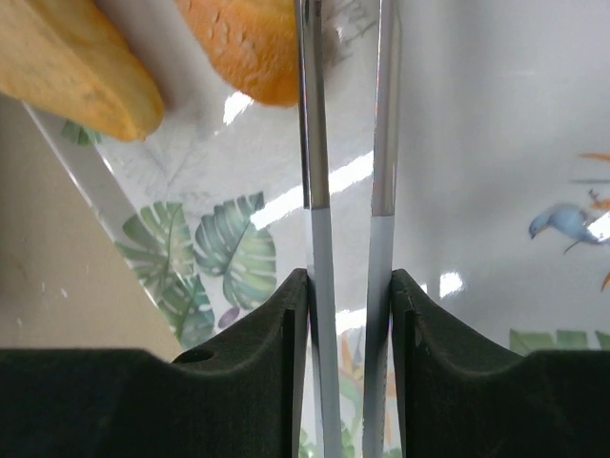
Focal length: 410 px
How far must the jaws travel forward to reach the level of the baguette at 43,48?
8.7 centimeters.
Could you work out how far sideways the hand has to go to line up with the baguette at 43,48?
Left: 13.0 centimeters.
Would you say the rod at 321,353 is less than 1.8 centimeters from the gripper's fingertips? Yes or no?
No.
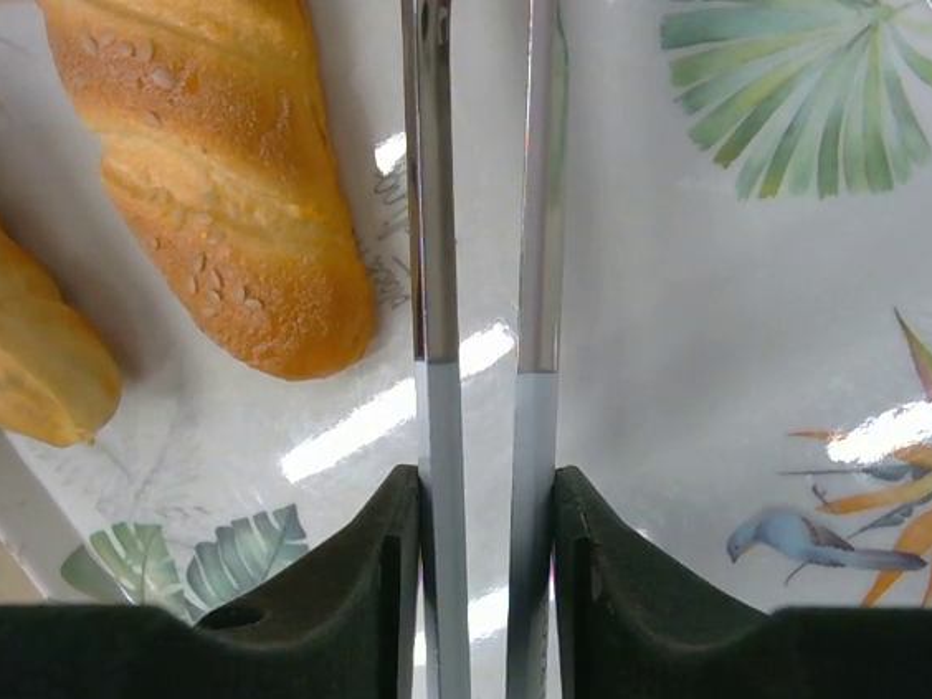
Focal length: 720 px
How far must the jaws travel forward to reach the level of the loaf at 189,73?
7.3 centimeters.
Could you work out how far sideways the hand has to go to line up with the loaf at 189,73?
Left: 6.6 centimeters.
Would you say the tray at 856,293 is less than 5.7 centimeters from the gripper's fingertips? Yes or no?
No.
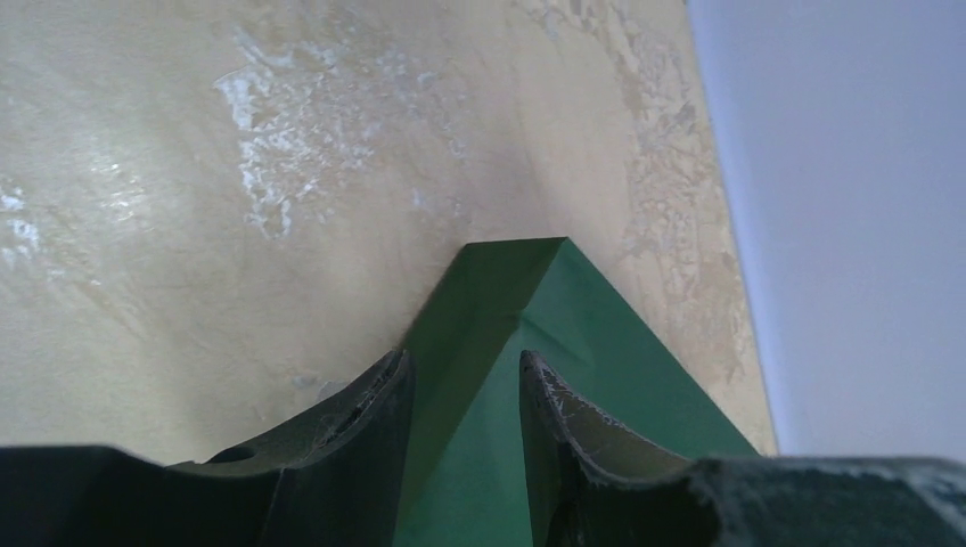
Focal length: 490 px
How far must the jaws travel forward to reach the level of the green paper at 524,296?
4.9 centimeters.
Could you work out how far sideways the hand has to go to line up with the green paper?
Right: 2.2 centimeters.
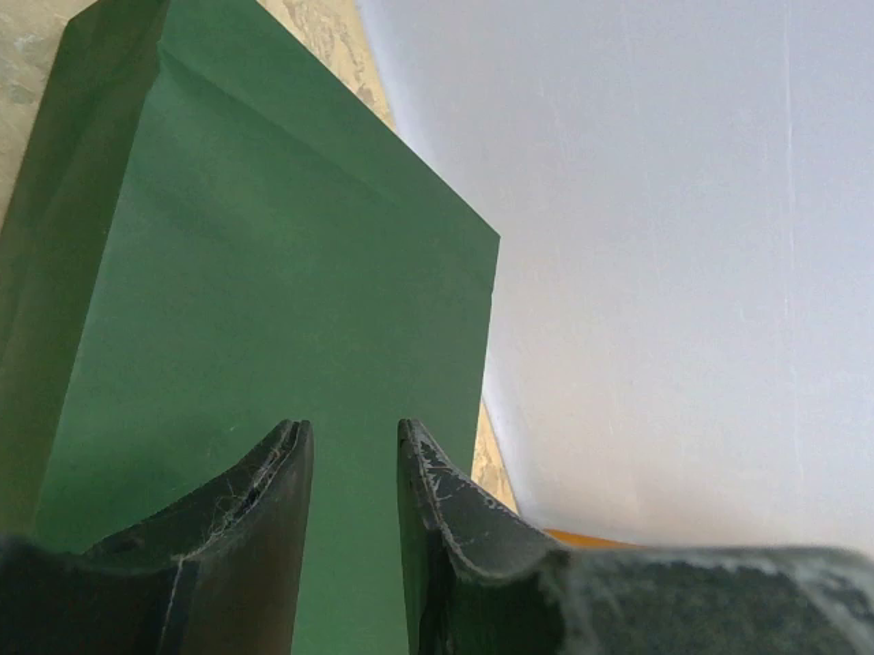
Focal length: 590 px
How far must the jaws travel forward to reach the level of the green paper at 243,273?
6.7 centimeters.
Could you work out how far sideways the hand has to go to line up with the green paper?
Left: 4.0 centimeters.
